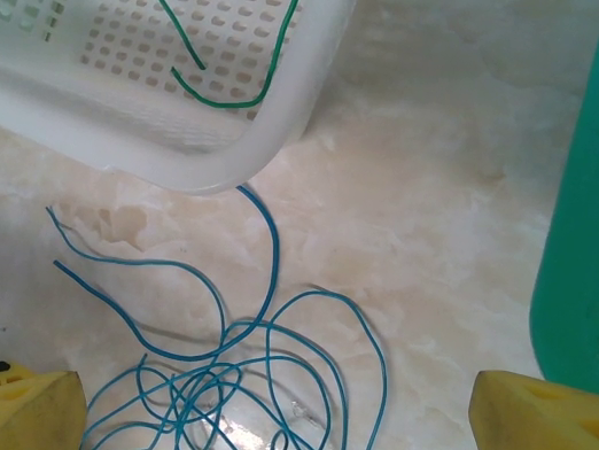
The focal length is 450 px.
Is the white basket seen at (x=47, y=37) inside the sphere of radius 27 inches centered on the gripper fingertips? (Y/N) Y
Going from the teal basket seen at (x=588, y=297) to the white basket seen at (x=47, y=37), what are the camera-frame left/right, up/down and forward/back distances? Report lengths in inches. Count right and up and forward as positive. (-9.2, 5.7, 7.8)
